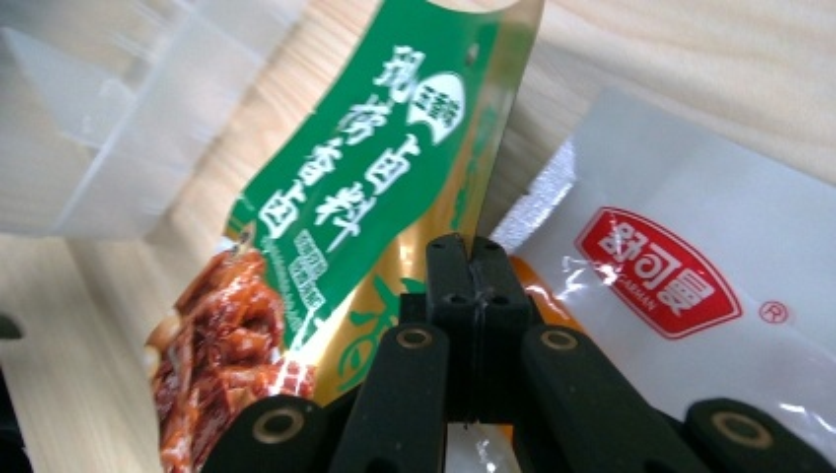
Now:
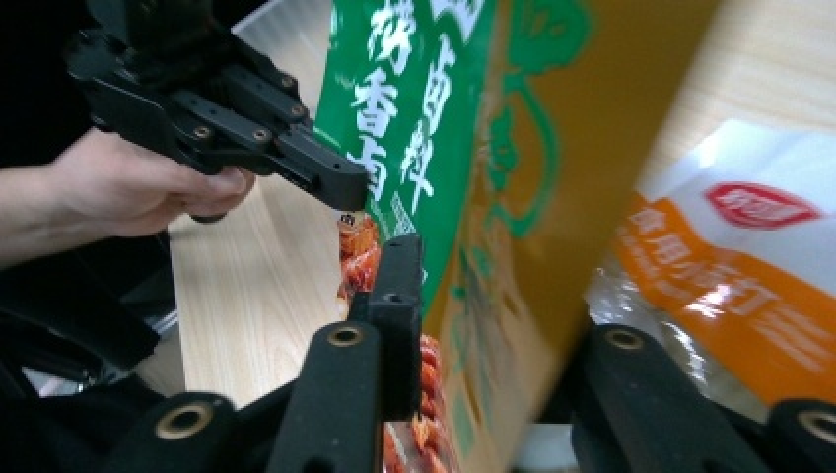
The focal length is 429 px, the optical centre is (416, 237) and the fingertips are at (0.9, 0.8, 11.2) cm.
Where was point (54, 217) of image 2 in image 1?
out of view
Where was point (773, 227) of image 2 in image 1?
[673, 335]
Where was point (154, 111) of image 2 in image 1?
out of view
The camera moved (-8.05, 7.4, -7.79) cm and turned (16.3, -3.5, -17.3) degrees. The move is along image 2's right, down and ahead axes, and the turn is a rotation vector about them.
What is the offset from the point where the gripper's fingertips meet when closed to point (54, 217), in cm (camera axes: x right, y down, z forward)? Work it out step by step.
Match in image 1: out of view, so can't triangulate
Estimated depth ≈ 25.4 cm
Right of the camera ≈ -21.7 cm
Down from the camera ≈ -1.2 cm
From the fingertips = (right, down, depth) - fingertips = (-21.7, -1.2, 25.4) - (0.9, 0.8, 11.2) = (-22.6, -2.0, 14.2) cm
If I closed now, would that point be between the fingertips? no
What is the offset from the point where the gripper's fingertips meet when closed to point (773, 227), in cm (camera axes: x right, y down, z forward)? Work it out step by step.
Match in image 1: (673, 335)
Lens distortion: small
Corrected for the turn = (673, 335) rotated by (-16.3, 3.5, 17.3) degrees = (682, 578)
Parallax in y = 578 - 227 = 351 px
Pixels from centre = 578 - 237 = 341 px
Depth = (focal length × move down - pixels from centre × move ahead) / parallax = (429 × 7.4 - 341 × (-7.79)) / 351 = (3174.6 - (-2656.39)) / 351 = 5830.99 / 351 = 16.6 cm
Right of the camera ≈ 14.0 cm
Down from the camera ≈ -0.4 cm
From the fingertips = (right, down, depth) - fingertips = (14.0, -0.4, 16.6) - (0.9, 0.8, 11.2) = (13.1, -1.2, 5.4) cm
If I closed now, would that point be between the fingertips? no
